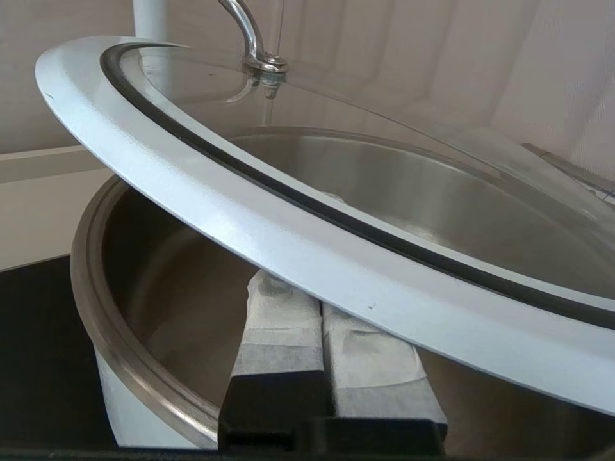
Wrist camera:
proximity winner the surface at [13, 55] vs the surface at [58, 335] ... the surface at [58, 335]
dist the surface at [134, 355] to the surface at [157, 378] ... 1.3 centimeters
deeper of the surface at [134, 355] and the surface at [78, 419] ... the surface at [78, 419]
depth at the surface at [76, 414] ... 23.2 centimeters
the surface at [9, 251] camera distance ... 34.4 centimeters
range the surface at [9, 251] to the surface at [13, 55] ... 24.0 centimeters
